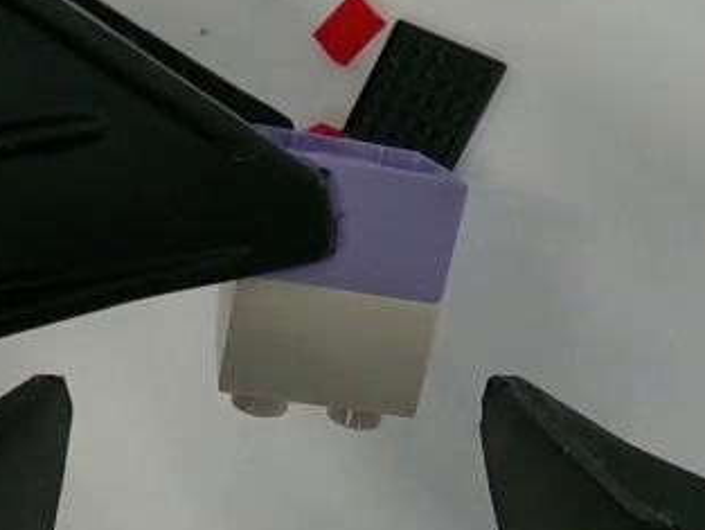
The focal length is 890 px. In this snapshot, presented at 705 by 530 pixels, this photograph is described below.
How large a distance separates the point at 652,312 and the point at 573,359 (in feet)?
0.095

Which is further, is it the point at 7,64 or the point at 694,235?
the point at 694,235

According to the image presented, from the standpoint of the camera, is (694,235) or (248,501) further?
(248,501)

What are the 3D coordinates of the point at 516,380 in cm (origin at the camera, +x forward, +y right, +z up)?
(14.1, 2.6, -1.8)

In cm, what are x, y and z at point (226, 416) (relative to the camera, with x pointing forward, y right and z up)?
(35.7, -5.1, -6.1)

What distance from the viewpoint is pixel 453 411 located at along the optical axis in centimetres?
31.1

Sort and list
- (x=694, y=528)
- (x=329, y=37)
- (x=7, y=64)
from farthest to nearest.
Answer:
(x=329, y=37), (x=7, y=64), (x=694, y=528)

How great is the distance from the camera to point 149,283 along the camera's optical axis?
118 mm

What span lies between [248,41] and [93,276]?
27.0 centimetres

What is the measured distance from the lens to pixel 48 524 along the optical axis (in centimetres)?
13.3

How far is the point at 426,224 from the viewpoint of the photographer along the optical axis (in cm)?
13.2

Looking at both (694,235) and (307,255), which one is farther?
(694,235)

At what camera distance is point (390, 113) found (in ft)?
1.083

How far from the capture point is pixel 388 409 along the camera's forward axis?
0.452ft

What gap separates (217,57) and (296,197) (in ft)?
0.887

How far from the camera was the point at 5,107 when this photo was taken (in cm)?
10.8

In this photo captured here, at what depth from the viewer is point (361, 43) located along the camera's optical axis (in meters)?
0.340

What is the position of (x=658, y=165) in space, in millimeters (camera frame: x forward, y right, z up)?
(287, 96, 31)

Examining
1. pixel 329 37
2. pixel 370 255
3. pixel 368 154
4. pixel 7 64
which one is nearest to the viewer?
pixel 7 64

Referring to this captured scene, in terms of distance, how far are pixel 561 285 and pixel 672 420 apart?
54 millimetres

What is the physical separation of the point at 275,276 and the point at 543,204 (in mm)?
191

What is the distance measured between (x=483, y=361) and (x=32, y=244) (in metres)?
0.216

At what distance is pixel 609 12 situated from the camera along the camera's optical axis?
0.299 m
